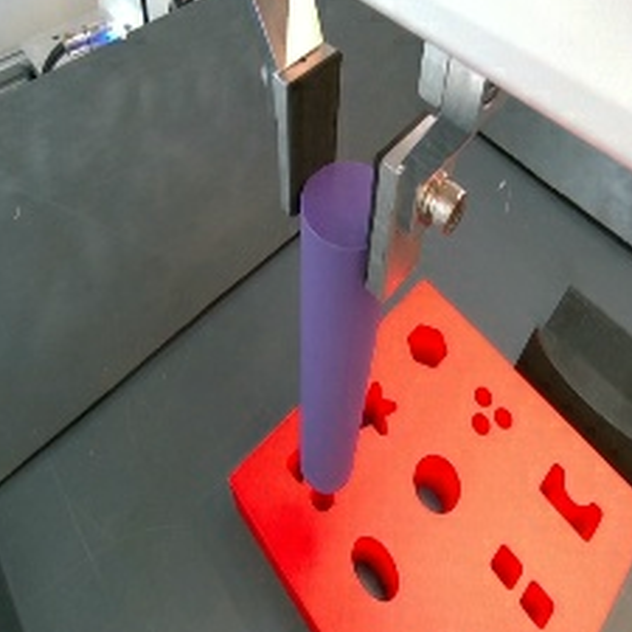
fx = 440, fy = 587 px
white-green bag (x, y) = no white-green bag in view
estimated 3D distance, pixel column 478, row 330 to pixel column 462, row 108 (centimetres) = 37.5
